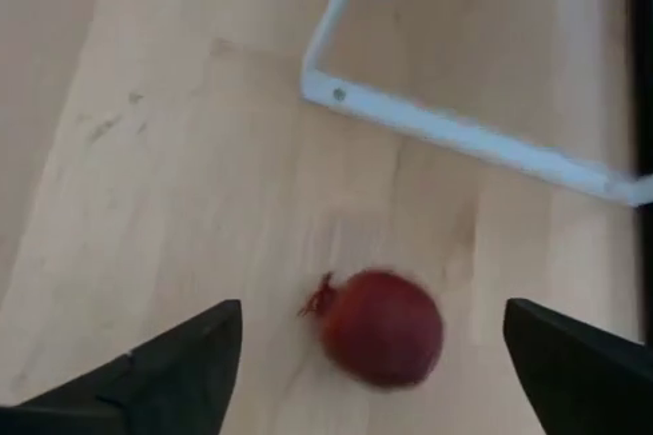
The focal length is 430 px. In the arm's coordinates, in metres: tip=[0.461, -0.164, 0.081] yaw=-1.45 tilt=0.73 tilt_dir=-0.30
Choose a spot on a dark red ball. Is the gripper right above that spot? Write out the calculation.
Dark red ball: at (383, 327)
Where the gripper would land: (296, 337)
Error right in the image ≈ 0.019 m
Error up in the image ≈ 0.002 m
Image right, in the arm's axes = (cos(yaw), sin(yaw)) = (cos(-1.45), sin(-1.45)) = (0.121, -0.993)
Image up, in the arm's axes = (-sin(yaw), cos(yaw)) = (0.993, 0.121)
Move = error right * image right + error up * image up = 0.019 * (0.121, -0.993) + 0.002 * (0.993, 0.121) = (0.004, -0.019) m
Target = tip + move = (0.461, -0.164) + (0.004, -0.019) = (0.465, -0.183) m
Distance to move = sqrt(0.004^2 + (-0.019)^2) = 0.019 m
Lined up (within 0.02 m)? 0.019 < 0.02, so yes
